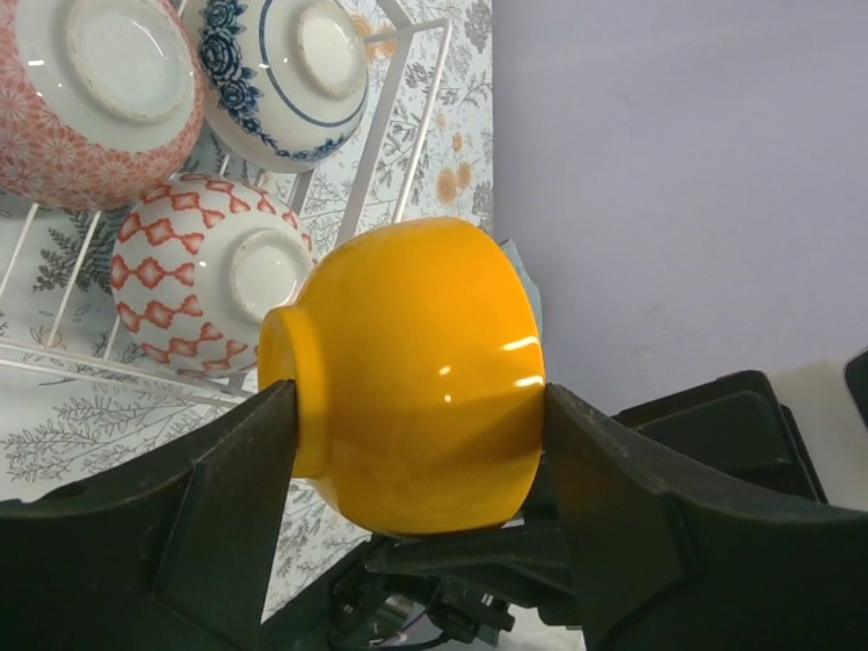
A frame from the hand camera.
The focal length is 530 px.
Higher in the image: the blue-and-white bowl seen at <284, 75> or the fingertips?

The blue-and-white bowl seen at <284, 75>

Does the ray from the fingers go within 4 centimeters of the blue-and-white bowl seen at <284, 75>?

No

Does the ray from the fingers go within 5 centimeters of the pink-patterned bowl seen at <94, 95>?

No

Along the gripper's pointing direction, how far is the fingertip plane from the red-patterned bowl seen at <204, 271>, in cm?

About 10.1 centimeters

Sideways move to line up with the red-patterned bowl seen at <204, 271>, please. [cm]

10.4 centimeters left

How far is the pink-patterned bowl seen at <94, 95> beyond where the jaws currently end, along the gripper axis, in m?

About 0.114 meters

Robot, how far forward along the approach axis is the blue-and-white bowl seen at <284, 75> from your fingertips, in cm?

About 19.9 centimeters

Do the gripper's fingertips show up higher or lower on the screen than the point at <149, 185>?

Lower

